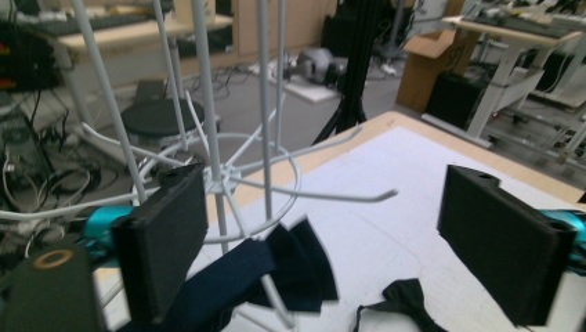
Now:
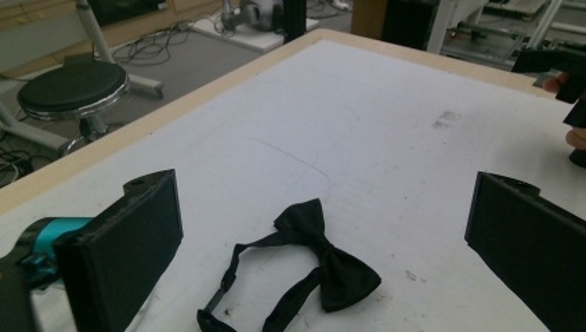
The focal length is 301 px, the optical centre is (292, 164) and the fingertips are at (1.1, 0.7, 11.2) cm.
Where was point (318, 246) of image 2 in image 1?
[423, 319]
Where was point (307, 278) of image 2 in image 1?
out of view
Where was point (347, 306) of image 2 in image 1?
out of view
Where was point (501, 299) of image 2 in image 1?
out of view
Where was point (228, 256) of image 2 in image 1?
[350, 314]
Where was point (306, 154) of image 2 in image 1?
[398, 235]
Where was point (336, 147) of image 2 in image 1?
[422, 233]
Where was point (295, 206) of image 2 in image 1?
[400, 282]
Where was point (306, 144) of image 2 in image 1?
[397, 226]
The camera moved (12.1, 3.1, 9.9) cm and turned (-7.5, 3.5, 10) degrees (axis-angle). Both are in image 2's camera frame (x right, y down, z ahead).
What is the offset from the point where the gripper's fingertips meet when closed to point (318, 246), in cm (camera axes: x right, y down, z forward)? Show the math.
Match in image 1: (423, 319)
Lens distortion: small
Without the rotation = (423, 319) rotated by (7.5, -3.5, -10) degrees = (415, 248)
Shift in x = 415 - 318 = 97 px
Pixels from centre = 415 - 292 = 123 px
Depth = (focal length · move right - pixels from centre · move ahead) / shift = (301 · 12.1 - 123 · 9.9) / 97 = (3642.1 - 1217.7) / 97 = 2424.4 / 97 = 25.0 cm
Right of the camera = (x - centre x) · depth / focal length = (318 - 292) · 25.0 / 301 = 2.2 cm
Down from the camera = (y - centre y) · depth / focal length = (246 - 164) · 25.0 / 301 = 6.8 cm
From the fingertips = (right, down, depth) - fingertips = (2.2, 6.8, 25.0) - (1.1, 0.7, 11.2) = (1.1, 6.1, 13.8) cm
Between the fingers? no
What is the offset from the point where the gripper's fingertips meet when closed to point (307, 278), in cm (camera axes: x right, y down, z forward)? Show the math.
Match in image 1: out of view, so can't triangulate
Estimated depth ≈ 22.1 cm
Right of the camera = (x - centre x) · depth / focal length = (307 - 292) · 22.1 / 301 = 1.1 cm
Down from the camera = (y - centre y) · depth / focal length = (278 - 164) · 22.1 / 301 = 8.4 cm
From the fingertips = (right, down, depth) - fingertips = (1.1, 8.4, 22.1) - (1.1, 0.7, 11.2) = (0.0, 7.7, 10.9) cm
Between the fingers? no
